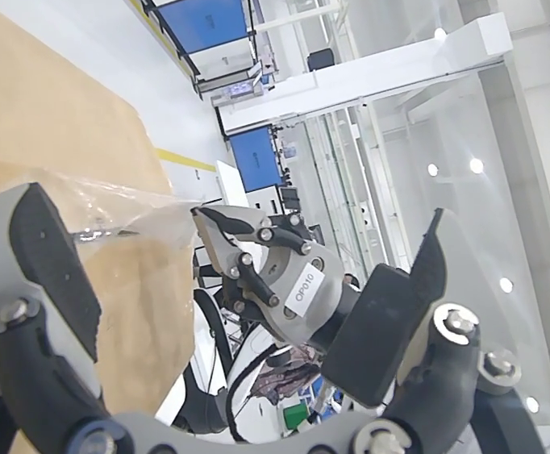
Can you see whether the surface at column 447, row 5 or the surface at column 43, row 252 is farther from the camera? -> The surface at column 447, row 5
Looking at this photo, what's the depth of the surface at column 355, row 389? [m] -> 0.19m
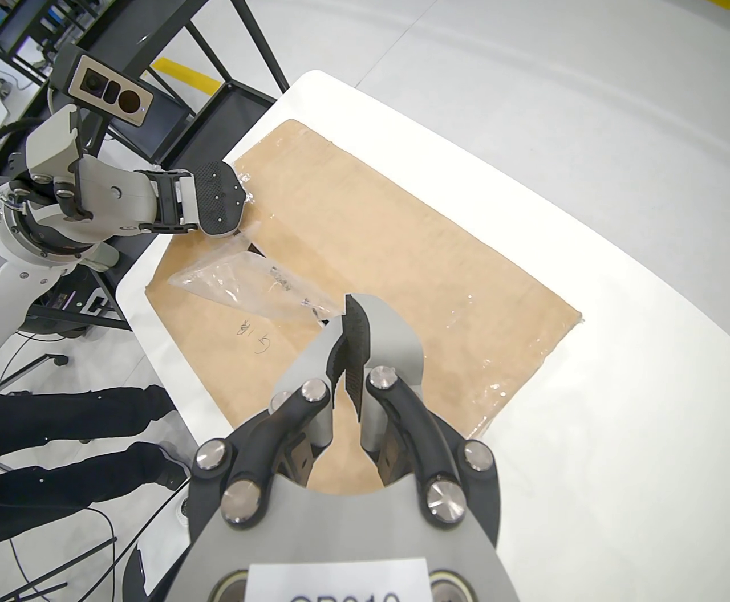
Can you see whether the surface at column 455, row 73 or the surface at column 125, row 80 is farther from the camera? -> The surface at column 455, row 73
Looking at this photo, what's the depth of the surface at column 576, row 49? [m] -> 0.96m
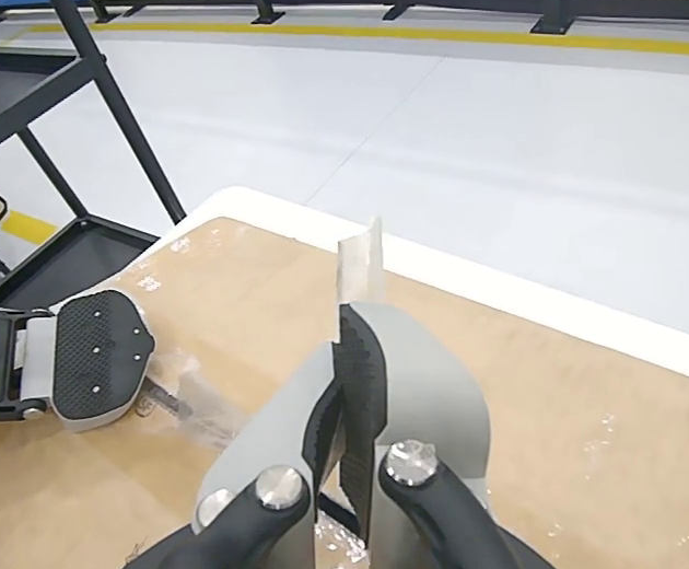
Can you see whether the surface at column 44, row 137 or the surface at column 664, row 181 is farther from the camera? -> The surface at column 44, row 137
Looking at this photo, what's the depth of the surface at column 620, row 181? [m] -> 1.37m
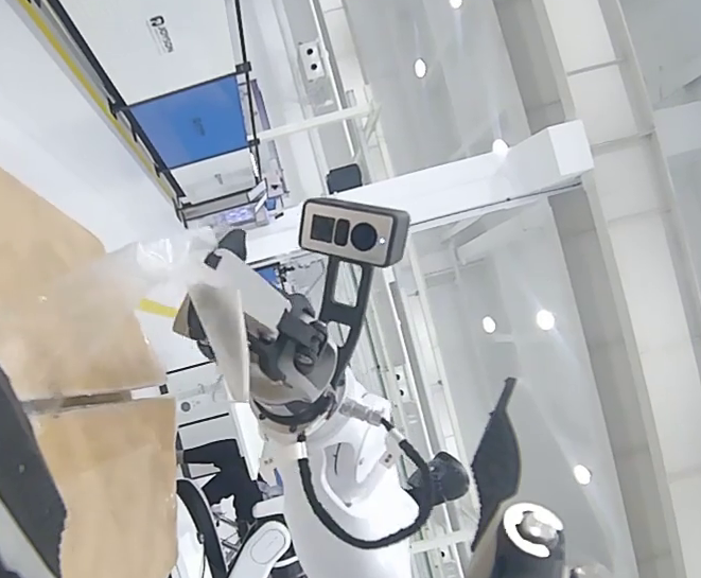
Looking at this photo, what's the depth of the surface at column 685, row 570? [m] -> 4.95m
